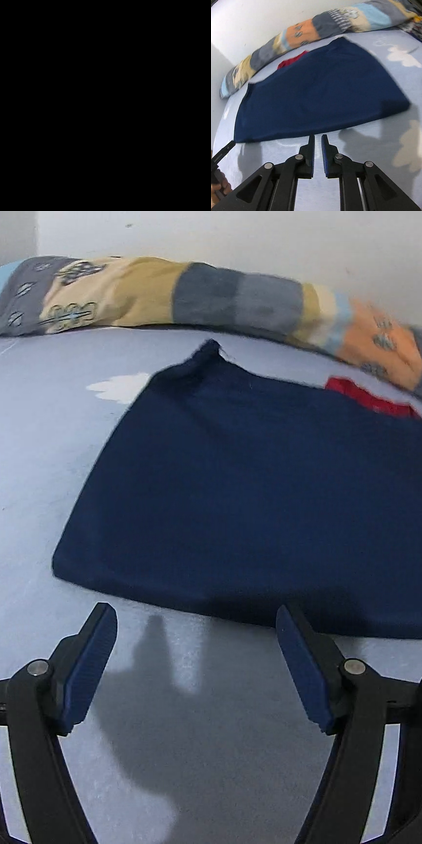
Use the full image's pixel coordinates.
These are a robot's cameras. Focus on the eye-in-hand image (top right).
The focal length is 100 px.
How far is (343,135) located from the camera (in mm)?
151

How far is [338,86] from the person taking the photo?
19.6 centimetres

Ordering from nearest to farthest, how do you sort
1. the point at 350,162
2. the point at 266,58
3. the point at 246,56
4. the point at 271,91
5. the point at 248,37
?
the point at 350,162 < the point at 271,91 < the point at 266,58 < the point at 248,37 < the point at 246,56

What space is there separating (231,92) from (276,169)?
3.095 ft

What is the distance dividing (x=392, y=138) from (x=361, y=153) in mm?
55

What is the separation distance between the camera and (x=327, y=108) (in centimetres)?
18.1

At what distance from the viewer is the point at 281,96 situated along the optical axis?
0.827 ft

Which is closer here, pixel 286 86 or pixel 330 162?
pixel 330 162

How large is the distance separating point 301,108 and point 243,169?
25.5 centimetres

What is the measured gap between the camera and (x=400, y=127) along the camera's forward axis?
0.114m

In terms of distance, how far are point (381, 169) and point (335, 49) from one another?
1.055ft

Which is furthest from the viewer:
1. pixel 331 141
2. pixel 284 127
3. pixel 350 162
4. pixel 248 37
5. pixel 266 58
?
pixel 248 37

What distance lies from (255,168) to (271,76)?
0.328 m

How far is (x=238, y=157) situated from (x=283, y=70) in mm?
351

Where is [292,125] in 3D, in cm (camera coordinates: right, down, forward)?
(-4.8, 3.9, 19.2)

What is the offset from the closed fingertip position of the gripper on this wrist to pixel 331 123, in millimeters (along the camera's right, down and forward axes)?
(25, -14, 35)

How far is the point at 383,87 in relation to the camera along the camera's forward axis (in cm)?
15.1

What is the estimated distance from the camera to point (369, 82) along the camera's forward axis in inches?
6.65

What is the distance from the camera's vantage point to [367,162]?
61 millimetres

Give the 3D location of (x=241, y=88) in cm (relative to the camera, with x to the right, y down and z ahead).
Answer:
(-56.4, -13.8, 58.9)

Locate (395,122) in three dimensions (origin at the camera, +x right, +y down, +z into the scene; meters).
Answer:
(0.128, 0.026, 0.123)

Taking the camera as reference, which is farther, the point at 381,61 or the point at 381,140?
the point at 381,61

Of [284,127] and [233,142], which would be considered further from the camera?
[233,142]

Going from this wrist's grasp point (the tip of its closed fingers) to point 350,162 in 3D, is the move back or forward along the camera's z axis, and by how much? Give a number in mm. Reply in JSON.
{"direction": "back", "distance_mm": 64}

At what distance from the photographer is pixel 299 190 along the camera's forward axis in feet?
0.392

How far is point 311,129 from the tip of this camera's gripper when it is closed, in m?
0.045

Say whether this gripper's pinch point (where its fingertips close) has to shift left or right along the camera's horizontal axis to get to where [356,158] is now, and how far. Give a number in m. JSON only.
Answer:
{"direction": "right", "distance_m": 0.060}
